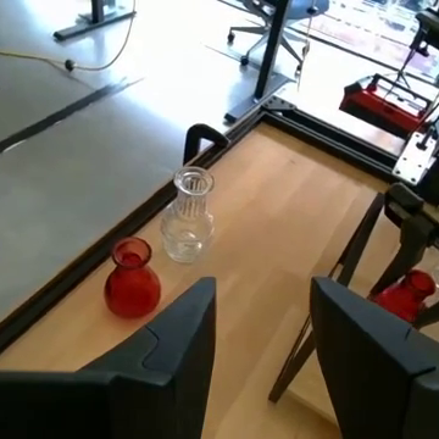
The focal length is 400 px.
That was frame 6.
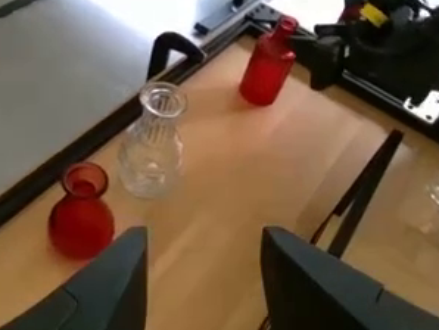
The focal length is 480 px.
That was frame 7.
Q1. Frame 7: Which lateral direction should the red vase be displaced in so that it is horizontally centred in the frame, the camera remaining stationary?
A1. Right.

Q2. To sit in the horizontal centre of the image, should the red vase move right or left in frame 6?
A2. Right.

